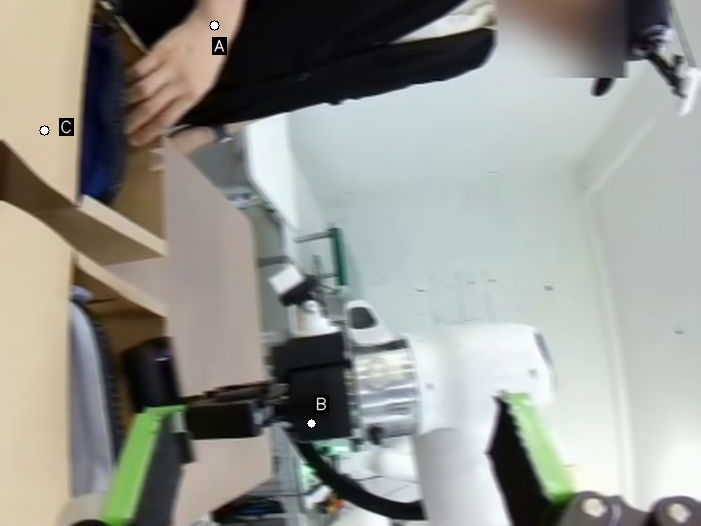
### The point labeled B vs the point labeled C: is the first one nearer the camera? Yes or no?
No

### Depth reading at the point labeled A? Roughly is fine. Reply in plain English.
Its depth is about 24 in.

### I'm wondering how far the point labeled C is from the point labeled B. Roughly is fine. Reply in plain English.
It's about 13 in.

